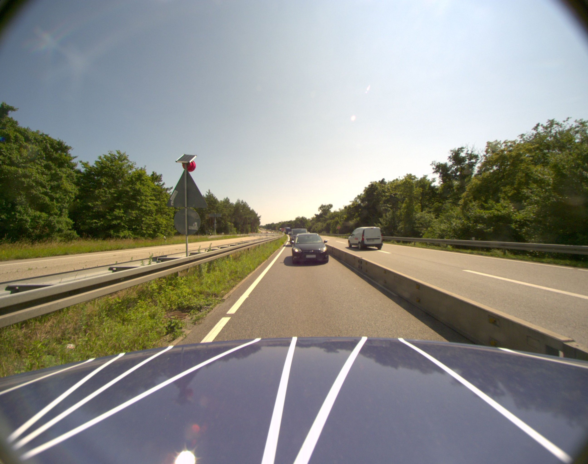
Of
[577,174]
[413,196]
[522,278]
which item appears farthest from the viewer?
[413,196]

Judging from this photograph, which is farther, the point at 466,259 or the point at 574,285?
the point at 466,259

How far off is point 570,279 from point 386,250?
320 inches

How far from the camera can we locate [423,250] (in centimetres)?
1550

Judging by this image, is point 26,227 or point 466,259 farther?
point 26,227

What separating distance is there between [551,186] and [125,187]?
3748cm

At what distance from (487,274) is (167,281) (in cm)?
987

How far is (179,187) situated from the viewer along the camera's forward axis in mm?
5541

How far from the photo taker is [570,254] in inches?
309

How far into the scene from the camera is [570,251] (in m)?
7.80

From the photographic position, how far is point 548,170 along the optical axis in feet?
34.8

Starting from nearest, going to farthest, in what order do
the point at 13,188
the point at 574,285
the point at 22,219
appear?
the point at 574,285 → the point at 22,219 → the point at 13,188

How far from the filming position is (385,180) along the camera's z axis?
142ft

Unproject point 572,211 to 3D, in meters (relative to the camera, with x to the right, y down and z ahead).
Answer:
(12.67, -1.06, 9.43)

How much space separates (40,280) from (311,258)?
9091mm

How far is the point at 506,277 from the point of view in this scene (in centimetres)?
679

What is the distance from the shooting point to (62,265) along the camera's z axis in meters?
8.95

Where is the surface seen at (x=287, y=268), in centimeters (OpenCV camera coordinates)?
(-37, 157, 959)

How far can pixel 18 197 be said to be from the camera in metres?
15.1

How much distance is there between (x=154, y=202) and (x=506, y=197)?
38.4m

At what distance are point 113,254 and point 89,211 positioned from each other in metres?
15.1

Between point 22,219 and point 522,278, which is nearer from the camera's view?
point 522,278

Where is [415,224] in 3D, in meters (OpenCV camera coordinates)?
(15.47, -1.25, 26.59)
